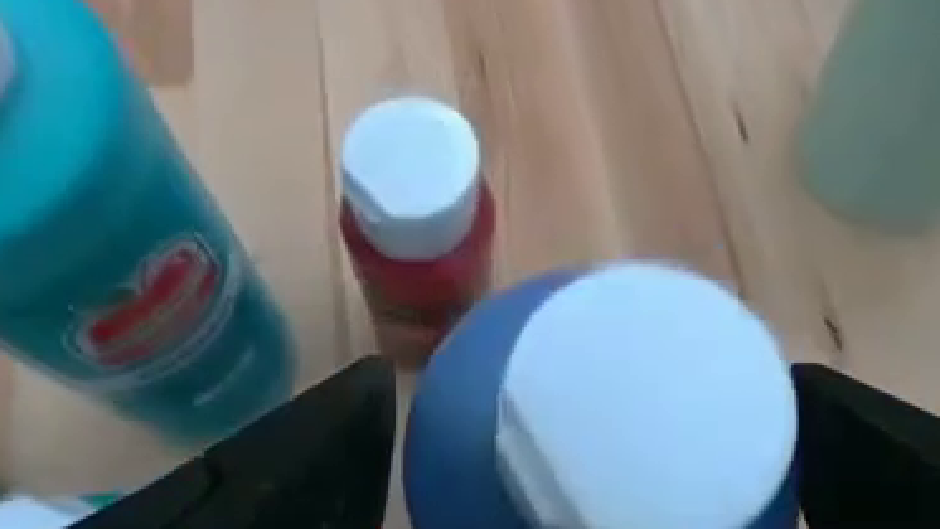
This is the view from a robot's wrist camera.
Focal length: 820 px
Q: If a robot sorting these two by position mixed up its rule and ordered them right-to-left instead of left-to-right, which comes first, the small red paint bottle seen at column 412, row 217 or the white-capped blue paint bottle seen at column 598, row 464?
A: the white-capped blue paint bottle
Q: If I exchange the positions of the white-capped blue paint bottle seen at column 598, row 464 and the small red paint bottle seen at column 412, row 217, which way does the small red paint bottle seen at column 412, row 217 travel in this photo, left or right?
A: right
